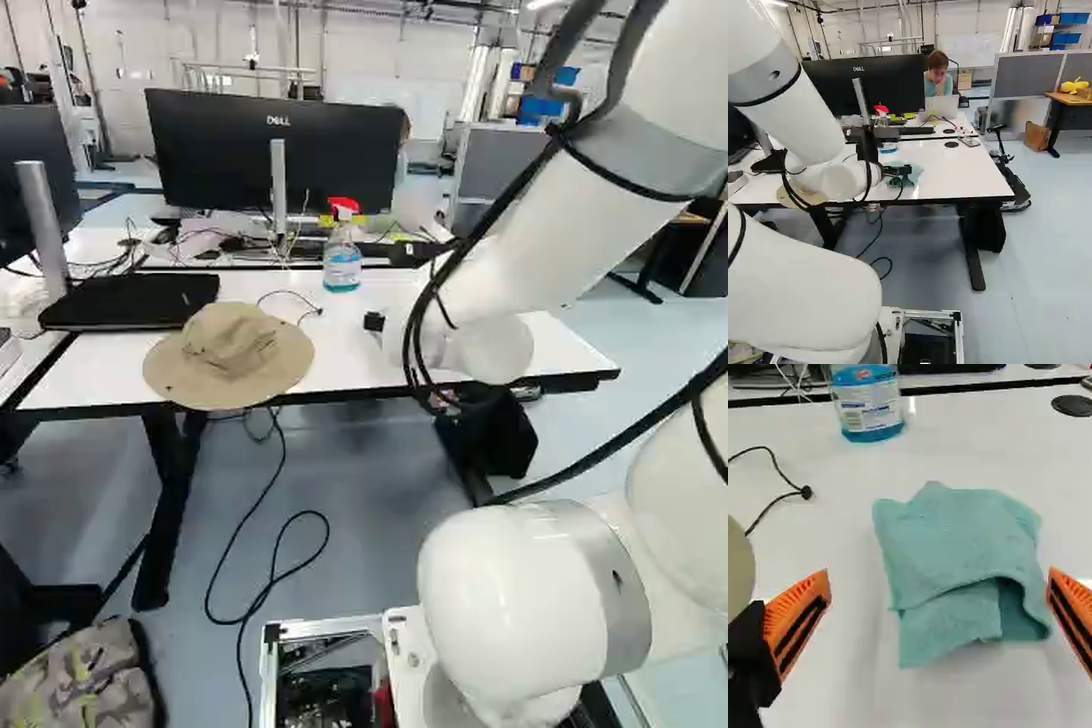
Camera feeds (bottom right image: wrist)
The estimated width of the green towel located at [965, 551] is 13 centimetres.
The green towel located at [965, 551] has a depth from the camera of 22 centimetres.
